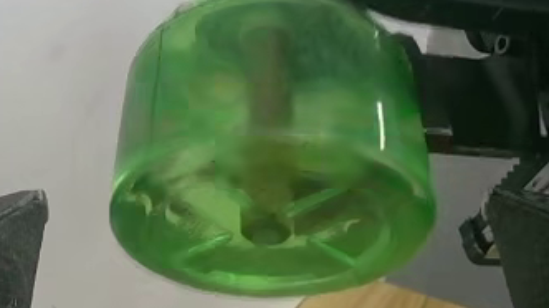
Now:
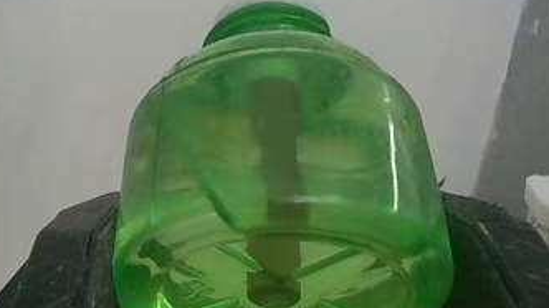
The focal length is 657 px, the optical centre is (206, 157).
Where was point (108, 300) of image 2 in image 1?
on the gripper
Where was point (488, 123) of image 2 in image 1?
hidden
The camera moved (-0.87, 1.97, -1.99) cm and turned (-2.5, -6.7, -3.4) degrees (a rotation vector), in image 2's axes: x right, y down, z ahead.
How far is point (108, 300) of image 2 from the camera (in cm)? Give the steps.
In image 1: it moves with the camera, so can't triangulate
Depth ≈ 7.7 cm
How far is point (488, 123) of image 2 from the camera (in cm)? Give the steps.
In image 1: hidden, so can't triangulate
Depth ≈ 67.7 cm
